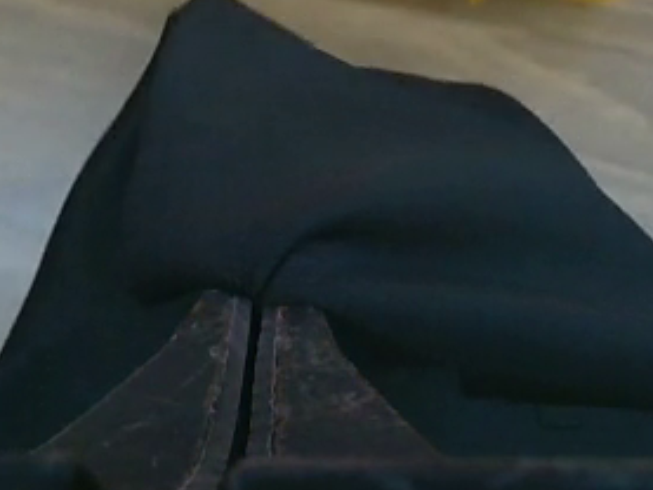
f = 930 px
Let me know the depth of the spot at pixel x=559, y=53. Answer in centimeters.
27.4 cm
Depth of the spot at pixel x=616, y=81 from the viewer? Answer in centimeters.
27.6 cm
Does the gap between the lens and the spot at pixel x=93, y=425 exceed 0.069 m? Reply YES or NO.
YES
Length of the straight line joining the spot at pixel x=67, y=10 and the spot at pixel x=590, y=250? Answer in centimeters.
15.4 cm
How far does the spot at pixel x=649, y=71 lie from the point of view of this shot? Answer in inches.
10.9 in
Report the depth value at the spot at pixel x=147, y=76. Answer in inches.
9.5 in
